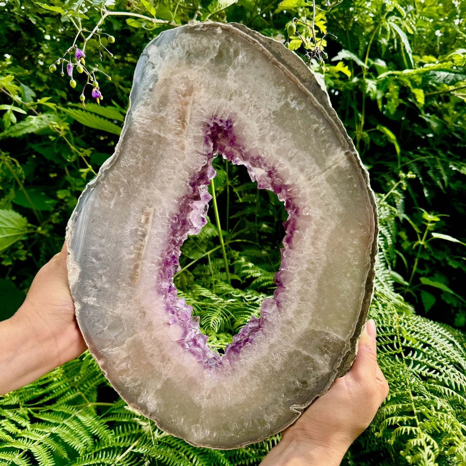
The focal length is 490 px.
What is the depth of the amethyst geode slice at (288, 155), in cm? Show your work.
Endpoints: (221, 23), (221, 449)
Physical size ≈ 30.9 cm
Size in pixels = 449 − 23 = 426 px
Depth = focal length × physical size / size in pixels = 490 × 30.9 / 426 = 35.5 cm
